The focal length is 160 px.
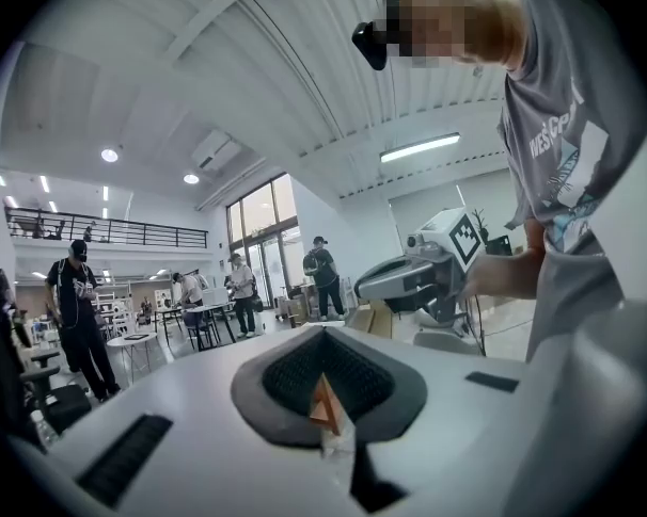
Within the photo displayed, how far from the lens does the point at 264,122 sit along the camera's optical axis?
122.1 centimetres

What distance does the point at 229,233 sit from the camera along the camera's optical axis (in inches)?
226.44

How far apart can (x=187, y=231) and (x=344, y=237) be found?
606.6cm

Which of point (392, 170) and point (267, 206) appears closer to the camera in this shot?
point (392, 170)

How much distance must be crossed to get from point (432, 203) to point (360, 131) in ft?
8.186

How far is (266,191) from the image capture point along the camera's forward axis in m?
5.211

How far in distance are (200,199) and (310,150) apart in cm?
629.0

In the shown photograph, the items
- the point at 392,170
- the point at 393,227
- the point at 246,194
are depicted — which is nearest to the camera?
the point at 392,170

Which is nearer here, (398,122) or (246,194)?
(398,122)

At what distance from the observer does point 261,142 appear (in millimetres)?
1352

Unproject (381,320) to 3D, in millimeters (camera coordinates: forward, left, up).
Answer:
(2874, -1101, -1183)

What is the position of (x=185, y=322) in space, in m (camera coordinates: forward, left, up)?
(2.179, 2.375, -1.135)

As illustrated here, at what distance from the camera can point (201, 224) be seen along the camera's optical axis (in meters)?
5.772

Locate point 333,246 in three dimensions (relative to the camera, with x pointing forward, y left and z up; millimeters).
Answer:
(3921, -248, 288)

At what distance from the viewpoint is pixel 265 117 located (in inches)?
47.19

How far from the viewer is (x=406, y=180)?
322.4 cm

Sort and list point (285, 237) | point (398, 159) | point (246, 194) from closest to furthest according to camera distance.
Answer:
point (398, 159)
point (285, 237)
point (246, 194)

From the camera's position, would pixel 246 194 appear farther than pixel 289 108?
Yes

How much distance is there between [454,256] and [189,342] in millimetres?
4174

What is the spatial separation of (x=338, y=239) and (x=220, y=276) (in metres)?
4.936

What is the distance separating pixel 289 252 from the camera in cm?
479.9

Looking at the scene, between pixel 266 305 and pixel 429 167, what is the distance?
5938 mm

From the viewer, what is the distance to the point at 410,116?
1.436 meters
